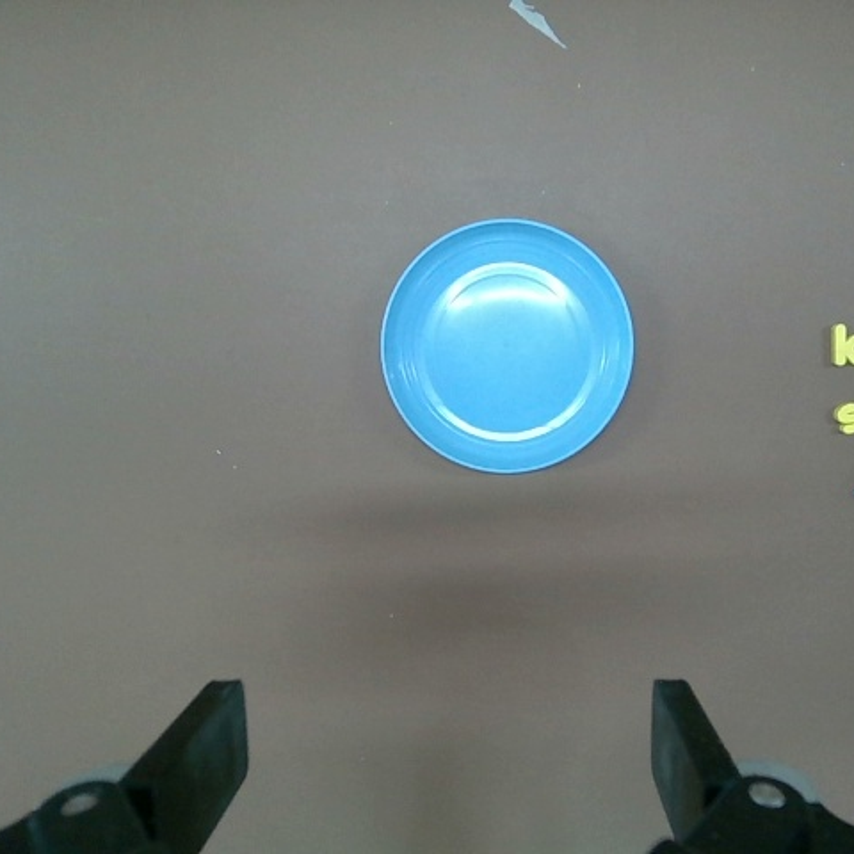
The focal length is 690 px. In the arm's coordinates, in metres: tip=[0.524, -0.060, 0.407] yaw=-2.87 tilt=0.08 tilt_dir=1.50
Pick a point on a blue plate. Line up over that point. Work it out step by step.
Blue plate: at (507, 324)
Where the gripper would land: (496, 427)
Offset right in the picture: about 0.012 m
Offset up in the picture: about 0.083 m
Picture right, in the arm's axes = (cos(yaw), sin(yaw)) = (cos(-2.87), sin(-2.87)) = (-0.963, -0.268)
Picture up, in the arm's axes = (-sin(yaw), cos(yaw)) = (0.268, -0.963)
Move = offset right * picture right + offset up * picture up = 0.012 * (-0.963, -0.268) + 0.083 * (0.268, -0.963) = (0.011, -0.083) m
New position = tip + move = (0.524, -0.060) + (0.011, -0.083) = (0.535, -0.143) m
Length of the move = sqrt(0.011^2 + (-0.083)^2) = 0.084 m
Lined up before the move (within 0.02 m)? 0.084 >= 0.02, so no
